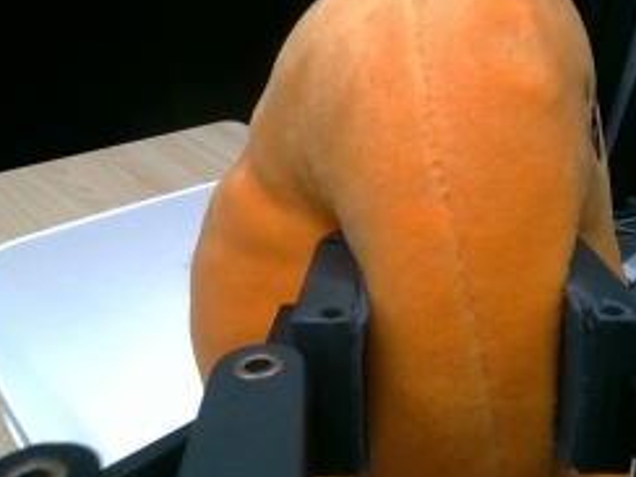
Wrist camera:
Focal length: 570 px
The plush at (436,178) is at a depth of 7 cm.
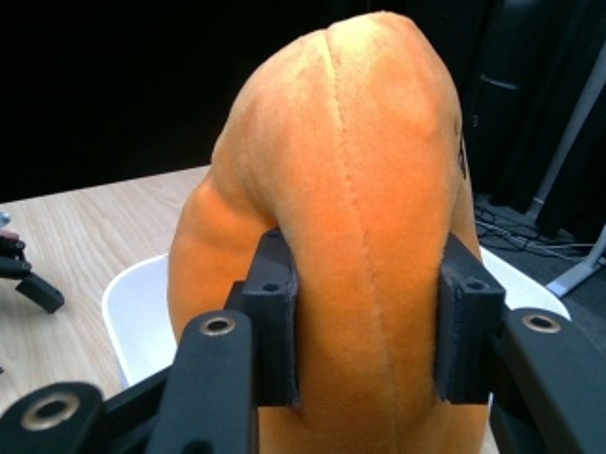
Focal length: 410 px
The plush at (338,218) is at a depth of 7 cm.
